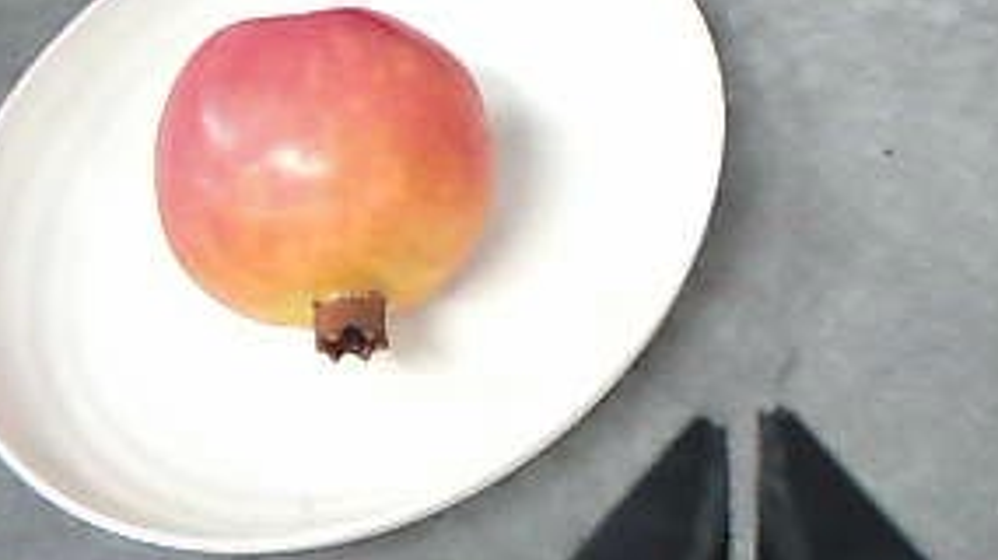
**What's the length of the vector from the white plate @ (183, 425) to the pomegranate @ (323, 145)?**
About 92mm

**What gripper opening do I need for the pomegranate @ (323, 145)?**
About 77mm

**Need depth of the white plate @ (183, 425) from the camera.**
About 384mm

